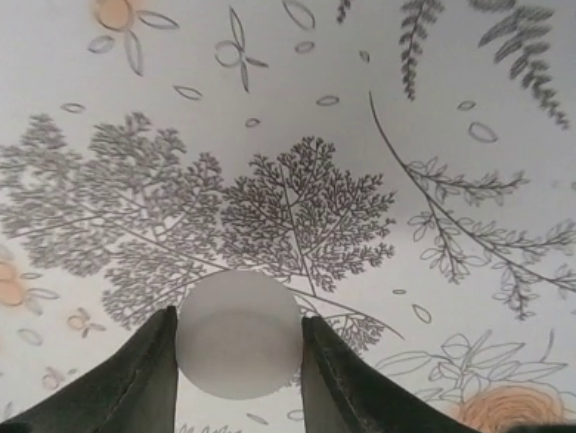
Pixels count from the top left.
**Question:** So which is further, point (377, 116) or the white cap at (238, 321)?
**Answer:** The farther one is point (377, 116).

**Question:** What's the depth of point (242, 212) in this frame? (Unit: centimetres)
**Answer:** The camera is 17.4 cm from point (242, 212).

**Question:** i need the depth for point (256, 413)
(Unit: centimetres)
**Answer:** The depth is 20.3 cm.

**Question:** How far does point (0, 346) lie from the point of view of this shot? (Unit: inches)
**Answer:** The camera is 7.5 in from point (0, 346).

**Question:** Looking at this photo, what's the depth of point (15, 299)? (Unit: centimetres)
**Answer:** Depth: 18.5 cm.

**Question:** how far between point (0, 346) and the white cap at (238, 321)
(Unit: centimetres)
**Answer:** It comes to 10.5 cm.

